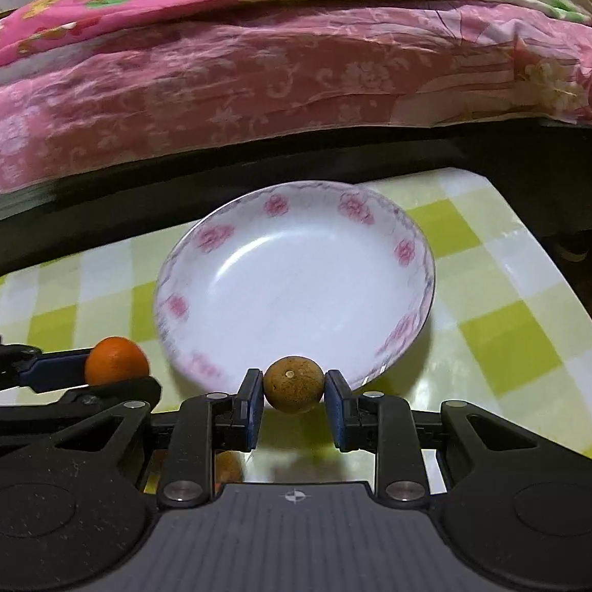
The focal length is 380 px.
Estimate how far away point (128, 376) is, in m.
0.164
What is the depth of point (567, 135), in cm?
32.0
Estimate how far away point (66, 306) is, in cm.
29.6
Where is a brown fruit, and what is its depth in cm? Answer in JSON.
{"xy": [293, 383], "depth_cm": 13.4}
